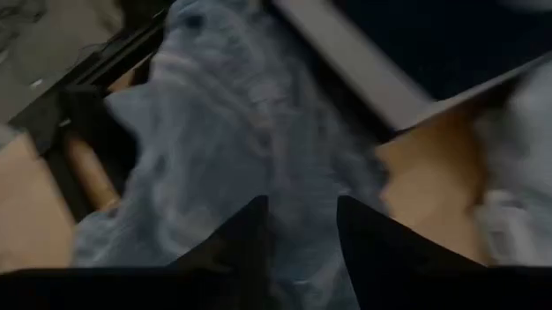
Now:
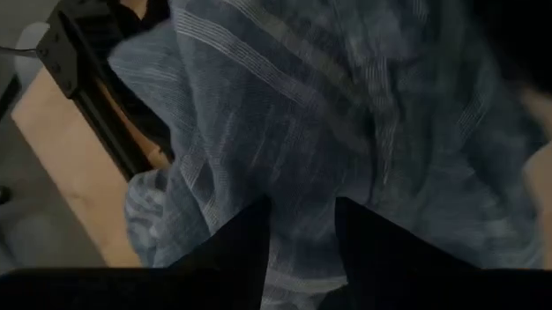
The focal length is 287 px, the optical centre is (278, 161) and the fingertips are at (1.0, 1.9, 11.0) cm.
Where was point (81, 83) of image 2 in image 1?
[56, 145]
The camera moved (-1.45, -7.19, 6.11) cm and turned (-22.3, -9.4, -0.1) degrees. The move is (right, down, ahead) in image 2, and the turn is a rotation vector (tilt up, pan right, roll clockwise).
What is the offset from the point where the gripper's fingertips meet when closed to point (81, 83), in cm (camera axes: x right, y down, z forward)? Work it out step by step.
Match in image 1: (56, 145)
Lens distortion: small
Without the rotation = (56, 145) rotated by (22.3, 9.4, 0.1) degrees = (107, 32)
Shift in y = 32 − 83 = -51 px
Pixels from centre = 32 − 161 = -129 px
Depth = (focal length × move down − pixels from centre × move ahead) / shift = (287 × (-7.19) − (-129) × 6.11) / (-51) = (-2063.53 − (-788.19)) / (-51) = -1275.34 / (-51) = 25.0 cm
Right of the camera ≈ -17.5 cm
Down from the camera ≈ -6.9 cm
Offset = (right, down, depth) − fingertips = (-17.5, -6.9, 25.0) − (1.0, 1.9, 11.0) = (-18.5, -8.8, 14.0) cm
Between the fingers? no
